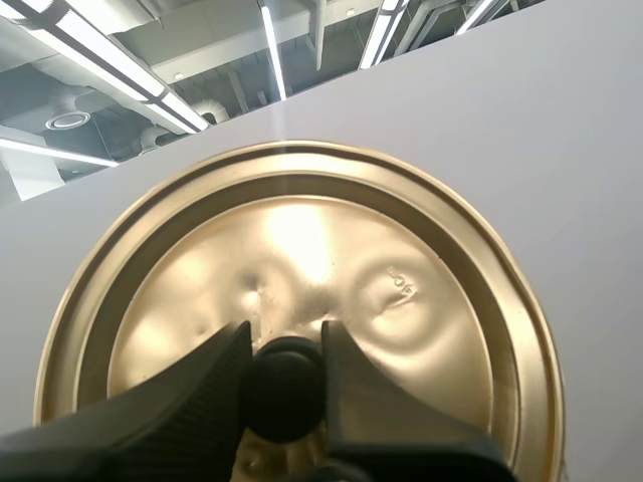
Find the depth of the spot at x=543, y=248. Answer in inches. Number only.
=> 12.9
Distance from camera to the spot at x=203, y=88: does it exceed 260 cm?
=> nope
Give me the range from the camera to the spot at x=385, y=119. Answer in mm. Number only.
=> 360
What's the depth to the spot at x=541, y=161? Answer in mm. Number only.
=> 346
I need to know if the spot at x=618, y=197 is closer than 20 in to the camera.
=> yep
